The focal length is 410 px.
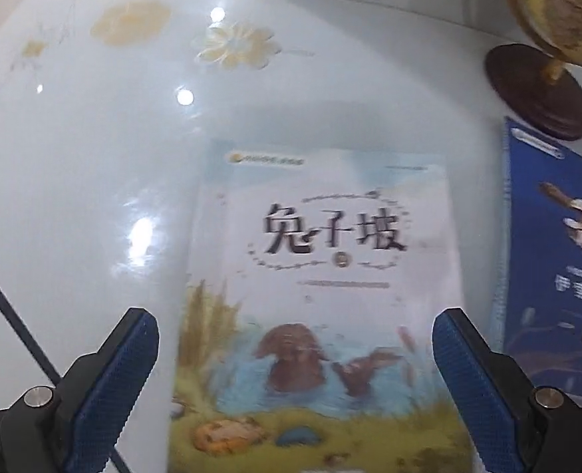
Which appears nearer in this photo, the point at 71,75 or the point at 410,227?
the point at 410,227

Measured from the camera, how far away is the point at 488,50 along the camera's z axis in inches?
15.17

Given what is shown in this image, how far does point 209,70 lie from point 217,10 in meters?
0.098

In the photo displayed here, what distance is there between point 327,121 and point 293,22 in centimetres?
13.6

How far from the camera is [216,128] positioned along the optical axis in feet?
0.934

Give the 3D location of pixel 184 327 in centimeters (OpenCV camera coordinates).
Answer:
(-5.8, 5.0, 21.4)

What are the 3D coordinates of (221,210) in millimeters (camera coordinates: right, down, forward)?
(-43, -16, 251)

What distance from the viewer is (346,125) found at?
11.82 inches

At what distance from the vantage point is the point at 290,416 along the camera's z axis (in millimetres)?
198

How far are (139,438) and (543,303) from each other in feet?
0.842

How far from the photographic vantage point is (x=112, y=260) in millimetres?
228

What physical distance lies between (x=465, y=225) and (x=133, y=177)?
0.755 feet

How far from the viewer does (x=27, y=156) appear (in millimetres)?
255

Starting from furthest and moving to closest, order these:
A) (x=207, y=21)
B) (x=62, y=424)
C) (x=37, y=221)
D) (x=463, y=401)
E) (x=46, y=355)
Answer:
(x=207, y=21)
(x=37, y=221)
(x=46, y=355)
(x=463, y=401)
(x=62, y=424)

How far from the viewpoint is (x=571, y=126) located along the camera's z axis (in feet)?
1.073

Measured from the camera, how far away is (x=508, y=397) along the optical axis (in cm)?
7.2

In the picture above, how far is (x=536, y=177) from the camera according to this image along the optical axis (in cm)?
28.5

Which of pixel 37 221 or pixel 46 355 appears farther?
pixel 37 221

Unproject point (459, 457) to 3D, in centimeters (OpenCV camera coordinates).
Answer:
(9.4, 12.7, 19.3)

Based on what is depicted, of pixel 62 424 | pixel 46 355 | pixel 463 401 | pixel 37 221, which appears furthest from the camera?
pixel 37 221

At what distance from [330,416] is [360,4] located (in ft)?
1.318

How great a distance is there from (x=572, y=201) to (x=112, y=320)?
34.7cm

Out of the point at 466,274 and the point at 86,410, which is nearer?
the point at 86,410
